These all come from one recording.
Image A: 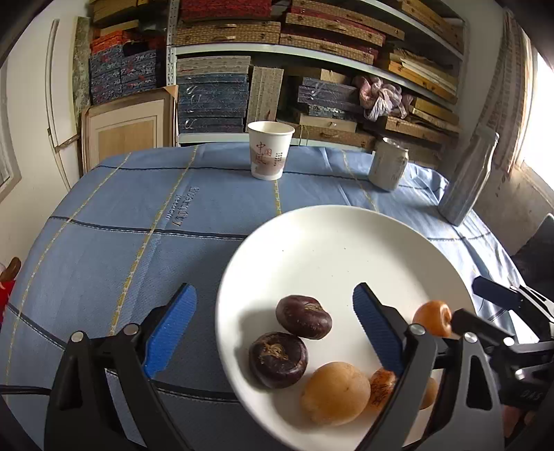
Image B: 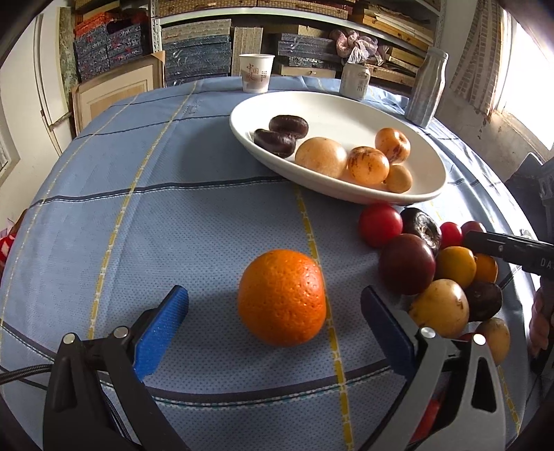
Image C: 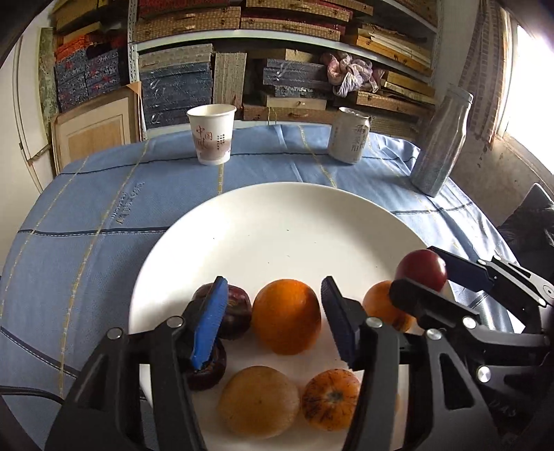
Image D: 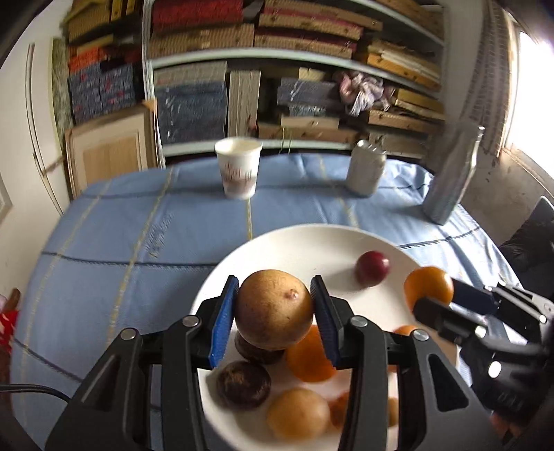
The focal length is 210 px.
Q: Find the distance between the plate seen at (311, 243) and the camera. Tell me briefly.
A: 24.2 cm or so.
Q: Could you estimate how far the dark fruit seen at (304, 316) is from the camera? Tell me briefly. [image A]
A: 13.6 cm from the camera.
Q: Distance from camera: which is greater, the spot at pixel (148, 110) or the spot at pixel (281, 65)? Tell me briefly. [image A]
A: It's the spot at pixel (281, 65).
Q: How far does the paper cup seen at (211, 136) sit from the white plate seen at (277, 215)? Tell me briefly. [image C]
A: That's roughly 15.7 cm.
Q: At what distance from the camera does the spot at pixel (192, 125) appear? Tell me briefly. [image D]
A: It's about 101.4 cm away.
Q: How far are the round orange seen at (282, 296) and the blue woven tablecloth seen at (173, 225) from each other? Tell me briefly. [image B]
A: Estimated: 11.1 cm.
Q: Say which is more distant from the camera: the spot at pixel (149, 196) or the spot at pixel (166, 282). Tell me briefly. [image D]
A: Looks like the spot at pixel (149, 196).
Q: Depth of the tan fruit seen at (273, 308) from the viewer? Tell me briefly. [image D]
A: Its depth is about 9.4 cm.
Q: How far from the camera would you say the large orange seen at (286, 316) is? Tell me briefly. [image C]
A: It's 10.5 cm away.
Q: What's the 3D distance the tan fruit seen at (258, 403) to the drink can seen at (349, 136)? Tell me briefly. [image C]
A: Roughly 35.5 cm.
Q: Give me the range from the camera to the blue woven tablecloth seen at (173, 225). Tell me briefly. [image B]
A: Roughly 15.1 cm from the viewpoint.
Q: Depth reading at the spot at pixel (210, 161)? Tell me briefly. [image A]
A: 36.8 cm from the camera.
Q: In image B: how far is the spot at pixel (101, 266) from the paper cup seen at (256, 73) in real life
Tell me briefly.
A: Somewhere around 40.7 cm.
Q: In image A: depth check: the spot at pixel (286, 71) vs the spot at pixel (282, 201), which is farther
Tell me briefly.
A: The spot at pixel (286, 71), by depth.
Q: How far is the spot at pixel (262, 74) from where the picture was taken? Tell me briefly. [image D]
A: The spot at pixel (262, 74) sits about 100.7 cm away.
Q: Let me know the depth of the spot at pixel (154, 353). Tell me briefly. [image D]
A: Its depth is about 6.2 cm.
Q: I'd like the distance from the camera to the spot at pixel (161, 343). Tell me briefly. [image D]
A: 6.8 cm or so.
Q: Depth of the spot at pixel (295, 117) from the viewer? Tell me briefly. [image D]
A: About 105.6 cm.
